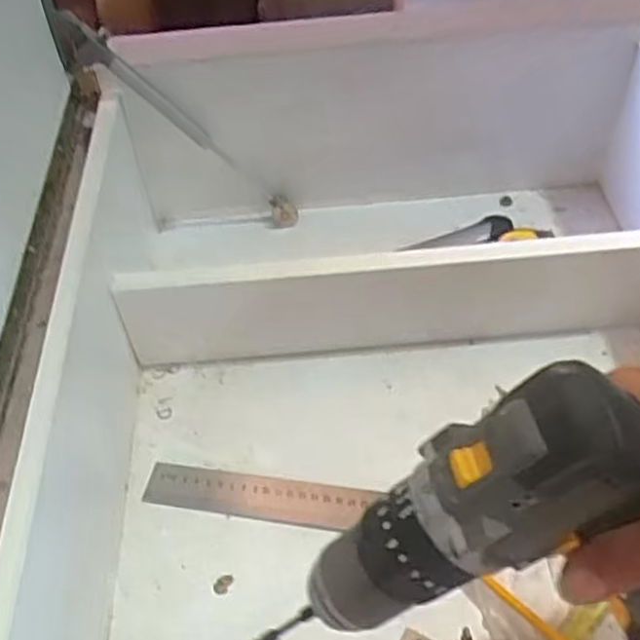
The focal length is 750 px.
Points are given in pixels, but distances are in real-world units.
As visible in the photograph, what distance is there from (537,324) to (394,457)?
18.9 centimetres

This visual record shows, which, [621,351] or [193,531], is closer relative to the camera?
[193,531]

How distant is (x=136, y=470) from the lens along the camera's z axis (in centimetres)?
61.9

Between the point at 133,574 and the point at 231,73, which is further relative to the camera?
the point at 231,73

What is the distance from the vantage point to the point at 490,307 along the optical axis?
669 millimetres

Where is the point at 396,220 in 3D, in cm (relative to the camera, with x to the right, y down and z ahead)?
(8.4, -10.8, 82.8)

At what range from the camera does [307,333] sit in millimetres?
678

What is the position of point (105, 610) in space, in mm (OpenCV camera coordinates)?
(-155, 211, 537)

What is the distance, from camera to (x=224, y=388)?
0.667 m

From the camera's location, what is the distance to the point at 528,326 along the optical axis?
2.263 ft

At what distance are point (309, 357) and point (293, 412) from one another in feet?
0.208

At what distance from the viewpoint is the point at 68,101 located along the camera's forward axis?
0.674m

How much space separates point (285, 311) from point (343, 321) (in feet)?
0.178

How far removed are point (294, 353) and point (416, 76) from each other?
1.050ft

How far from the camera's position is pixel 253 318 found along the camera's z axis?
657 mm

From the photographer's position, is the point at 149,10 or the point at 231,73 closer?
the point at 231,73

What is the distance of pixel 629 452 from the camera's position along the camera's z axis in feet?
0.853

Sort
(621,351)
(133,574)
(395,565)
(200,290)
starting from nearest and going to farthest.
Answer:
(395,565), (133,574), (200,290), (621,351)

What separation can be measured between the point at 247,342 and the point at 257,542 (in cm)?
18.4

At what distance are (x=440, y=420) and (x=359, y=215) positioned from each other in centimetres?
26.8

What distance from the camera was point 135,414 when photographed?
656 mm

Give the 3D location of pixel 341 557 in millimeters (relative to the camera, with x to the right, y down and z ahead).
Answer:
(9, 103, 322)

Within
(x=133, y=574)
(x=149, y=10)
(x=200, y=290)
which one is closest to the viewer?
(x=133, y=574)
